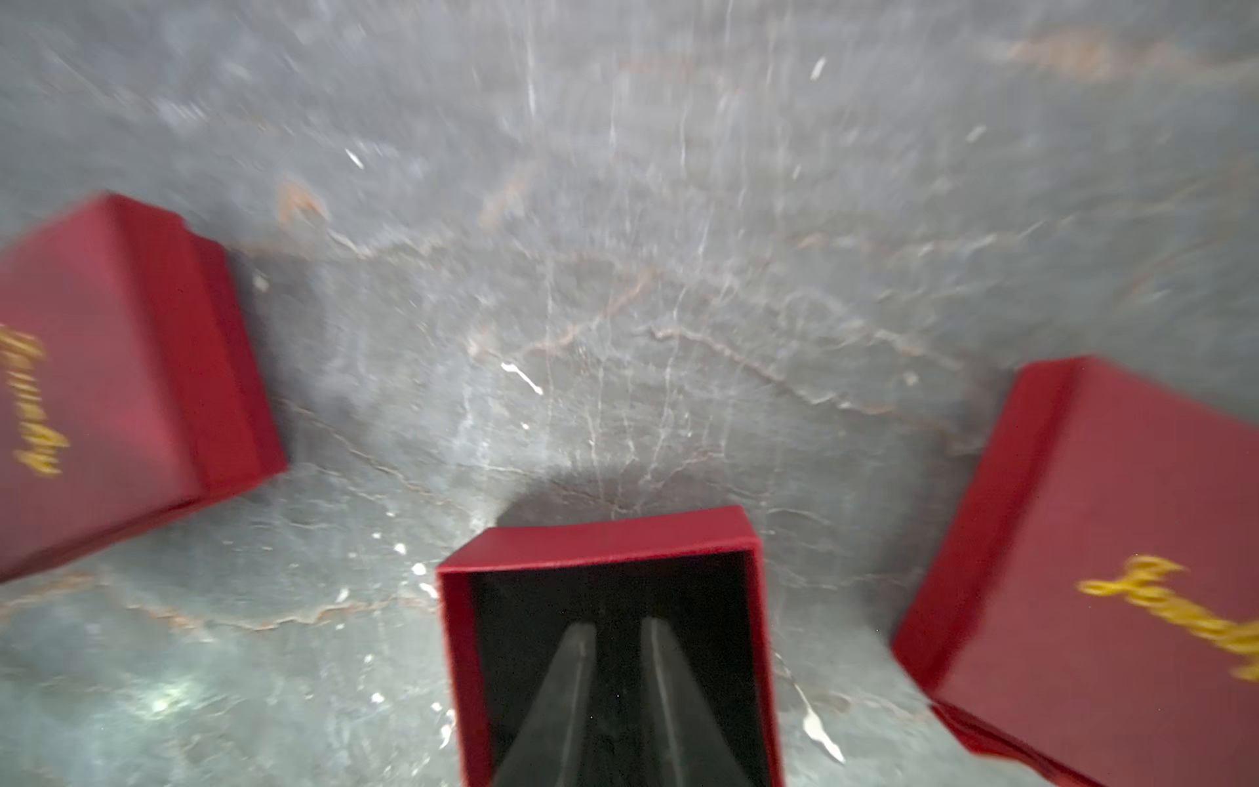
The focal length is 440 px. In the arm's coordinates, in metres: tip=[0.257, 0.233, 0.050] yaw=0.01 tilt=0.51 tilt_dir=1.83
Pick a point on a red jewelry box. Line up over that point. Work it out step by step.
Red jewelry box: at (1077, 643)
Where the gripper would land: (636, 574)
Offset right in the picture ≈ 0.104 m
Offset up in the picture ≈ -0.002 m
Picture right, in the arm's axes = (cos(yaw), sin(yaw)) = (cos(0.01), sin(0.01)) = (1.000, 0.010)
Picture up, in the arm's axes = (-sin(yaw), cos(yaw)) = (-0.010, 1.000)
Move = offset right · picture right + offset up · picture up = 0.104 · (1.000, 0.010) + (-0.002) · (-0.010, 1.000) = (0.104, -0.001) m
Target = tip + move = (0.257, 0.233) + (0.104, -0.001) = (0.361, 0.232) m
Distance to move = √(0.104² + (-0.001)²) = 0.104 m
Lined up before the move (within 0.02 m)? 0.104 ≥ 0.02, so no
